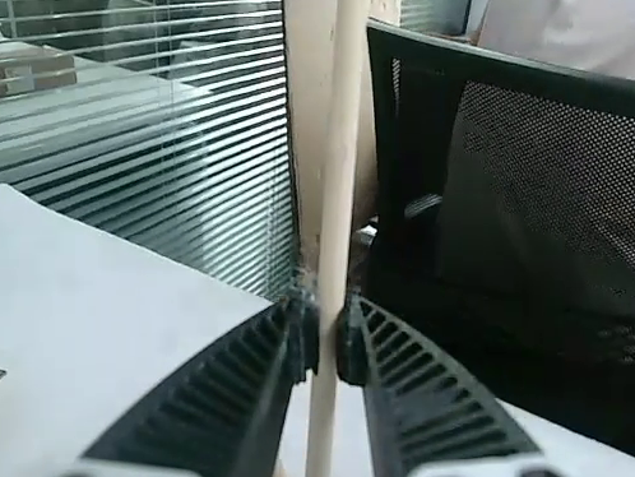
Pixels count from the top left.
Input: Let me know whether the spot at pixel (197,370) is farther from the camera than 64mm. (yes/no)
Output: yes
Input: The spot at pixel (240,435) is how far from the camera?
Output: Somewhere near 90mm.
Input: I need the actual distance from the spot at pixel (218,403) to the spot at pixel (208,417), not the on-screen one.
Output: Close to 3mm.
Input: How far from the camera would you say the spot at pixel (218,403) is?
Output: About 96mm.
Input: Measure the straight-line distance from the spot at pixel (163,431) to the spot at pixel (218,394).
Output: It's about 11mm.
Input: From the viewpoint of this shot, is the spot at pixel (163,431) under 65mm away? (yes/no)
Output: no
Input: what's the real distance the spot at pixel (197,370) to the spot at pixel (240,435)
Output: My estimate is 18mm.
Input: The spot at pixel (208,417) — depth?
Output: 93mm from the camera.
